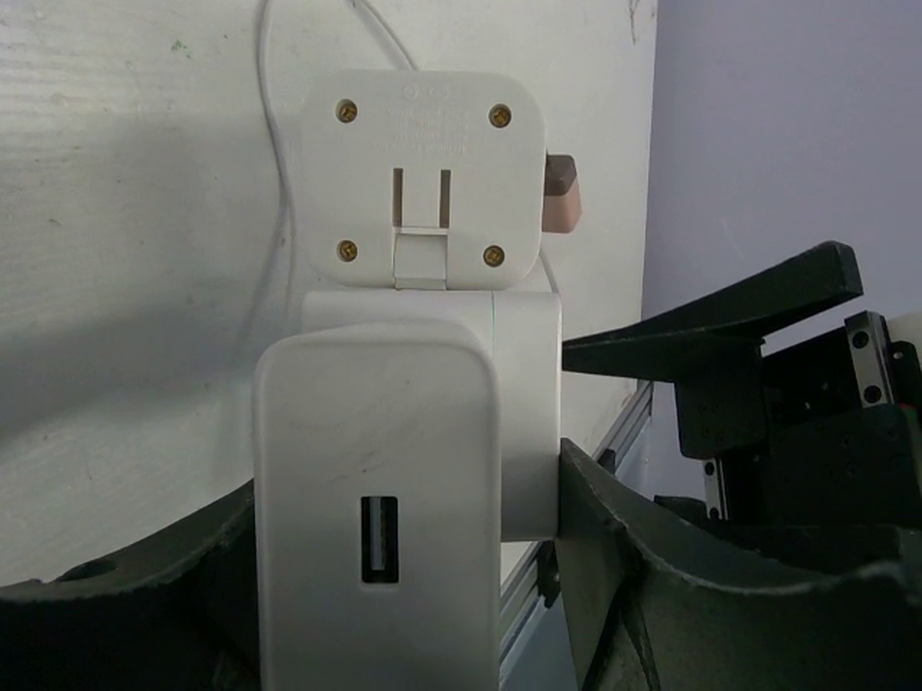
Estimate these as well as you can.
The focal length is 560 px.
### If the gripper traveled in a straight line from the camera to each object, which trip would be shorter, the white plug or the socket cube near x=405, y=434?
the socket cube

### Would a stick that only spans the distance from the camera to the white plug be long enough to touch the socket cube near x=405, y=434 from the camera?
yes

